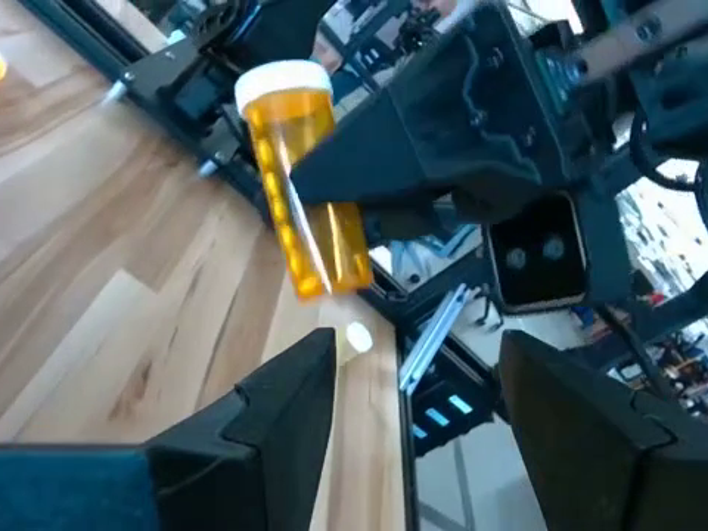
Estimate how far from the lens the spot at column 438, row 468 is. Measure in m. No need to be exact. Maybe 2.2 m.
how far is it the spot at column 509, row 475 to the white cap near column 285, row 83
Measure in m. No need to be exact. roughly 3.0 m
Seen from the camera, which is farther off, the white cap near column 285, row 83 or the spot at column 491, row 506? The spot at column 491, row 506 is the more distant one.
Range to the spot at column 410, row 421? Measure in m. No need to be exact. Roughly 0.5 m from the viewpoint.
